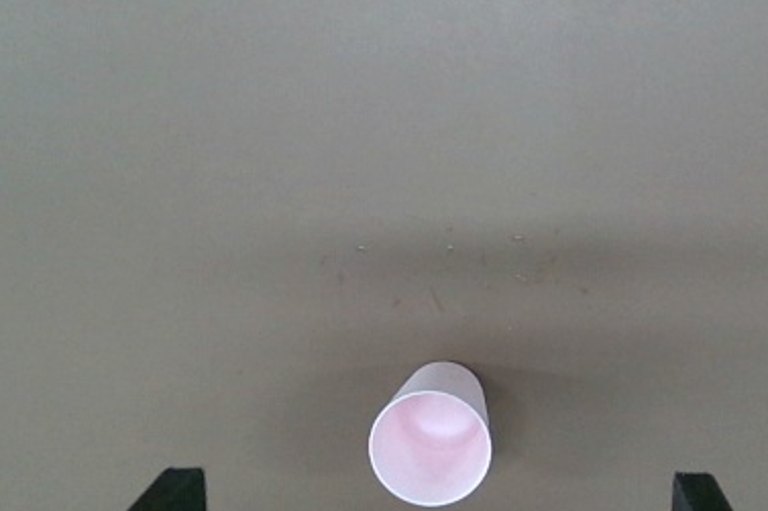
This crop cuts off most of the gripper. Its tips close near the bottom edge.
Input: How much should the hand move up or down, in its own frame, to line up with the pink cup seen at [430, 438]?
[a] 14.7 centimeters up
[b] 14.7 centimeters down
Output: [b] 14.7 centimeters down
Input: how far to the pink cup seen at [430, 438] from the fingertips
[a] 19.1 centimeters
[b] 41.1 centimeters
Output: [b] 41.1 centimeters
